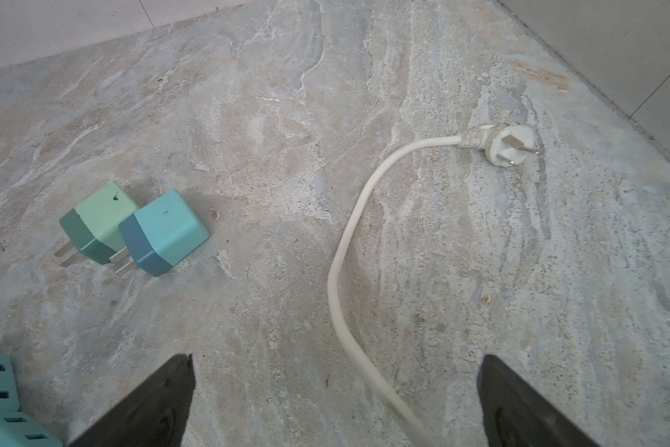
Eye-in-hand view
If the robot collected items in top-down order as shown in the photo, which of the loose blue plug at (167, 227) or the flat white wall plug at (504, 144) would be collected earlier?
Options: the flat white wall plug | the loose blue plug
the flat white wall plug
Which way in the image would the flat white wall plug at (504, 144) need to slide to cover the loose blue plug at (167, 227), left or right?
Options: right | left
left
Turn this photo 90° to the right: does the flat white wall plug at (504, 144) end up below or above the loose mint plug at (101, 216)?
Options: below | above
below
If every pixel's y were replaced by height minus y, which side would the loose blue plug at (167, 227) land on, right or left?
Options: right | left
left
